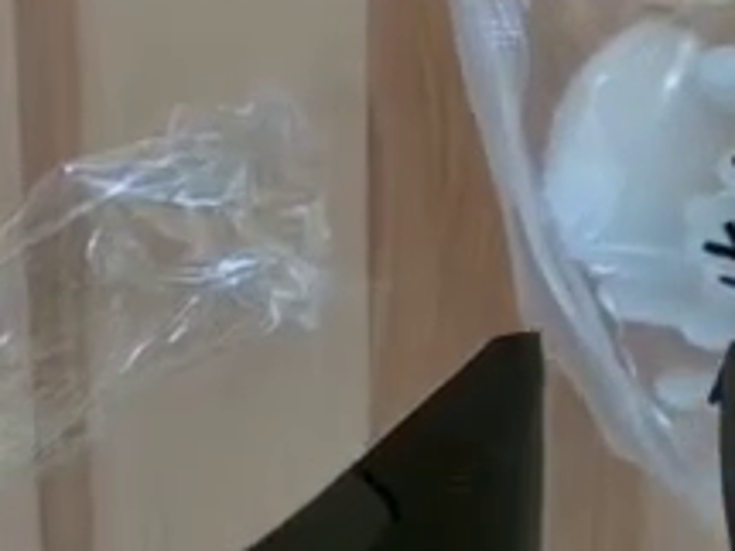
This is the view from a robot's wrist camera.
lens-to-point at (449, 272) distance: 140 mm
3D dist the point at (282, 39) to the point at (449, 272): 35 mm
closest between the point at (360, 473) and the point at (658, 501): The point at (360, 473)
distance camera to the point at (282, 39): 137 mm
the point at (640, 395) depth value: 127 mm
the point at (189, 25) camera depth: 138 mm
